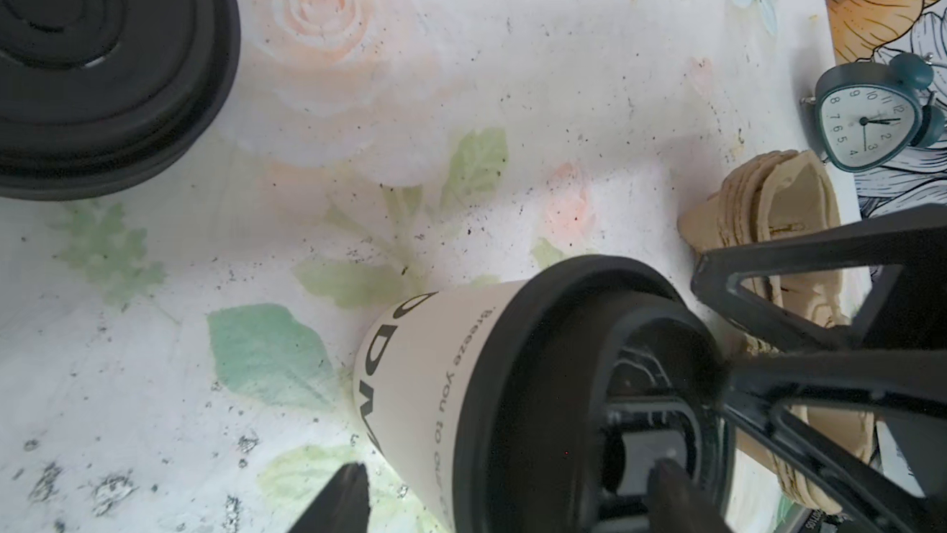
Could you work out how far sideways the hand has to go to line up with the black lid near 41,23? Answer in centimetres. Left by 10.2cm
What's the remaining forward stroke to the cup near 530,389? Answer in centimetres. About 1.9cm
Need to align with the cup near 530,389: what's my horizontal and vertical correction? Answer in centimetres. Right by 0.4cm and up by 0.7cm
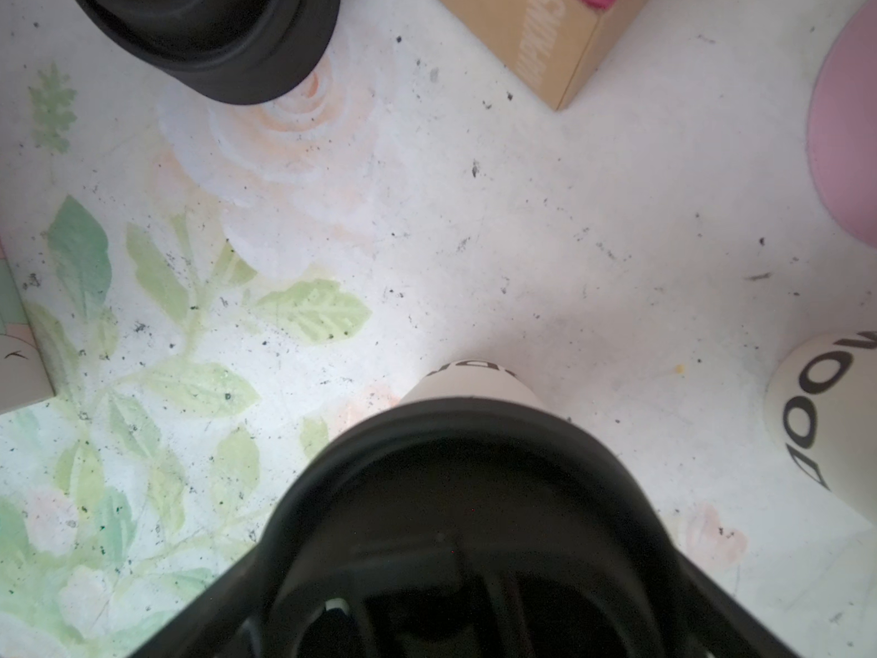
Could you work out how far sideways the hand has to go to line up with the cardboard box near 552,36? Answer in centimetres. Right by 2.7cm
What's the remaining forward stroke to the cardboard box near 552,36? Answer in centimetres. About 8.3cm
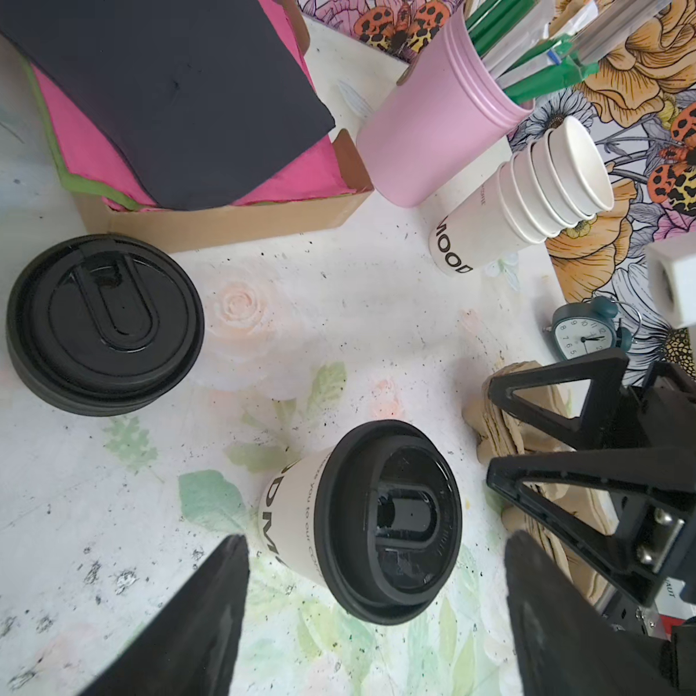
Could you work out how far sideways the hand has to go to line up with the white paper cup near 580,167? Answer in centimetres. Right by 17.3cm
What's the remaining forward stroke to the white paper cup near 580,167? Answer in centimetres. About 29.9cm
